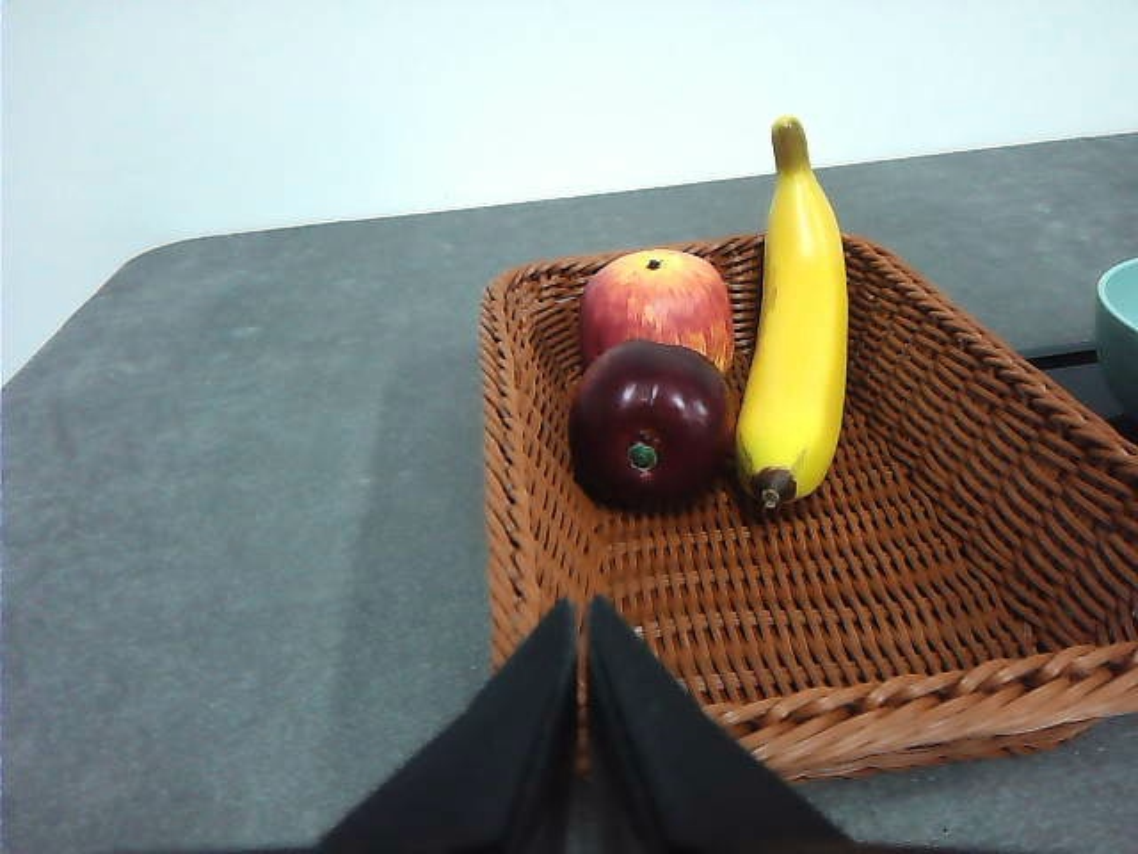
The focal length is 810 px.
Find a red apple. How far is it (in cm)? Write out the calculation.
Pixel: (657, 303)
Edge pixels: (582, 300), (730, 314)
Size in pixels = √((730 − 582)² + (314 − 300)²) = 149 px
Physical size ≈ 6.5 cm
Distance = focal length × physical size / size in pixels = 810 × 6.5 / 149 = 35.3 cm
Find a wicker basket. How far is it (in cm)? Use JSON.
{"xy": [996, 447], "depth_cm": 28.5}
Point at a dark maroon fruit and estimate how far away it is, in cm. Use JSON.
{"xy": [646, 424], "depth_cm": 28.8}
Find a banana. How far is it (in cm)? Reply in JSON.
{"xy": [797, 310], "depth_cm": 34.8}
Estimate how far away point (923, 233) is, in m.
0.559
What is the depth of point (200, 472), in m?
0.376
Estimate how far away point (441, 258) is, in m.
0.601
